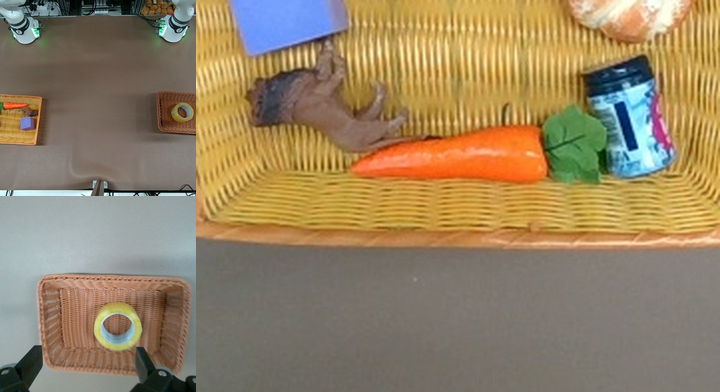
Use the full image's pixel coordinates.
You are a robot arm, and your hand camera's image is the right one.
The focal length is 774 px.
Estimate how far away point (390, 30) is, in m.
0.551
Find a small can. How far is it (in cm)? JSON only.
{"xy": [631, 118], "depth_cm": 51.1}
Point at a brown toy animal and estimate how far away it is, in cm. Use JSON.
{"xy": [320, 104], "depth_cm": 53.3}
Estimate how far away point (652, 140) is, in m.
0.514
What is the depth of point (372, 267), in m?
0.582
